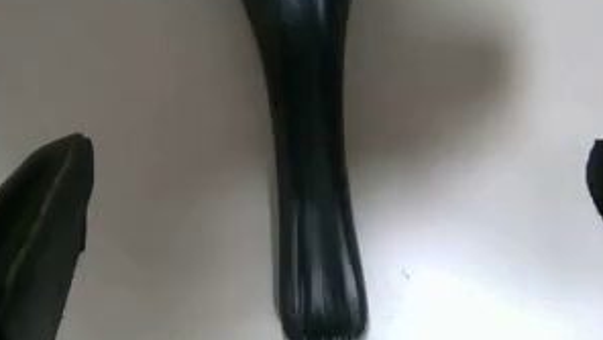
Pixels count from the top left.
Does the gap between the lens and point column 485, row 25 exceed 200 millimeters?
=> No
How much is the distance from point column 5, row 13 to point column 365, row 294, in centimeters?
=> About 11.8 centimeters, straight-line.
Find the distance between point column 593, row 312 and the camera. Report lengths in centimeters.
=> Depth: 18.2 centimeters.
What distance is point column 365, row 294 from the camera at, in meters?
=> It's roughly 0.181 meters from the lens.
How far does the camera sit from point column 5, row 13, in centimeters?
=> Its depth is about 16.3 centimeters.
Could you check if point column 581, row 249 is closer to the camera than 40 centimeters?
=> Yes
